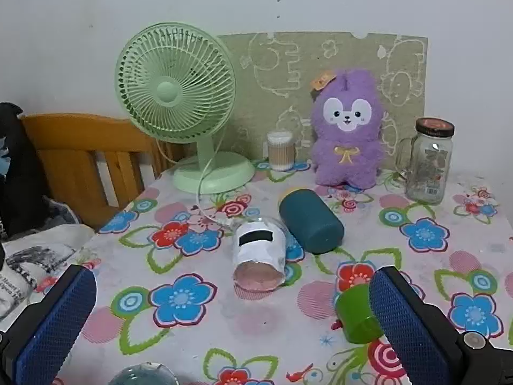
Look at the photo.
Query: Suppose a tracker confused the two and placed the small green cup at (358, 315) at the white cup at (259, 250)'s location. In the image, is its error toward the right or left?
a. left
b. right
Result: a
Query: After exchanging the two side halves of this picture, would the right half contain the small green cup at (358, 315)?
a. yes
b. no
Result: b
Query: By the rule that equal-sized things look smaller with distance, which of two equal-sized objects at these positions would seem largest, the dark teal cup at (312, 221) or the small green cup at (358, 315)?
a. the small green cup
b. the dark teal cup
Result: a
